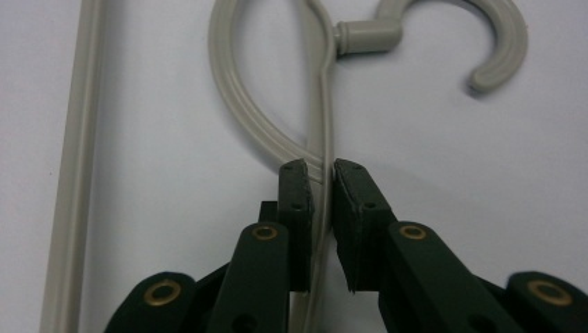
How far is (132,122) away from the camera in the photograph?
0.124 metres

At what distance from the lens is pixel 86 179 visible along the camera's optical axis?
11.6cm

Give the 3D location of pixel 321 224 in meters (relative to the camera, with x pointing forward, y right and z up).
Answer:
(0.092, 0.008, -0.018)

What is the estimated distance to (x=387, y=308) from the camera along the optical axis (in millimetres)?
69

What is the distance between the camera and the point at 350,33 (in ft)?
0.361

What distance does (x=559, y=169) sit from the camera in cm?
11.1

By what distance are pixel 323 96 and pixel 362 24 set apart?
3.4 centimetres

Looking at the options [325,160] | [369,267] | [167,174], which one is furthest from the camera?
[167,174]

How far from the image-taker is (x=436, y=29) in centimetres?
13.2

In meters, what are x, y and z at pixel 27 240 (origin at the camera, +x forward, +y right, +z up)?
(0.110, -0.098, -0.028)

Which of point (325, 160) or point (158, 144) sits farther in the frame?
point (158, 144)

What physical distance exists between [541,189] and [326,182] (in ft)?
0.270

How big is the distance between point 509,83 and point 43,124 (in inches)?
7.58

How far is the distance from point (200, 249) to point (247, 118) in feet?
0.163

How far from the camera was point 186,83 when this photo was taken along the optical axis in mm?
128

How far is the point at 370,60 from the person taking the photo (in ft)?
0.422

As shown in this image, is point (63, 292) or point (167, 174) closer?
point (63, 292)

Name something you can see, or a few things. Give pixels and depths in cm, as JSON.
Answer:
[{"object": "hook", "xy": [511, 45], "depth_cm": 12.7}]
